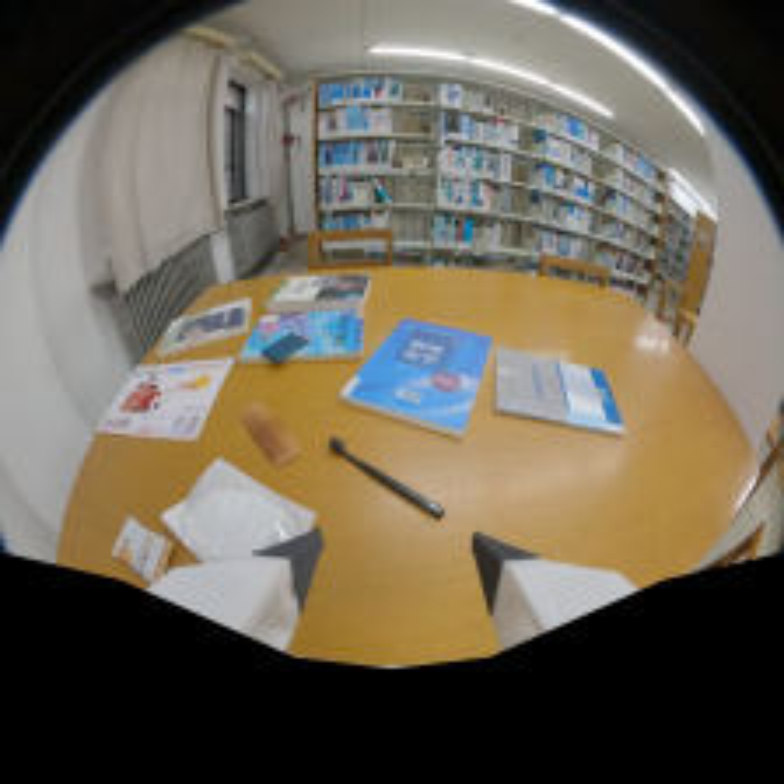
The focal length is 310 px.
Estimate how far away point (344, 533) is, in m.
0.331
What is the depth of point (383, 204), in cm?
214.0
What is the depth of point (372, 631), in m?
0.243
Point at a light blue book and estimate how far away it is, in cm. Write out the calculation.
Pixel: (428, 376)
Endpoints: (374, 357), (478, 389)
Apparent size = √((478 − 374)² + (389 − 357)²) = 109 px
Real size ≈ 19.7 cm
Depth = focal length × real size ÷ apparent size = 310 × 19.7 ÷ 109 = 56.0 cm
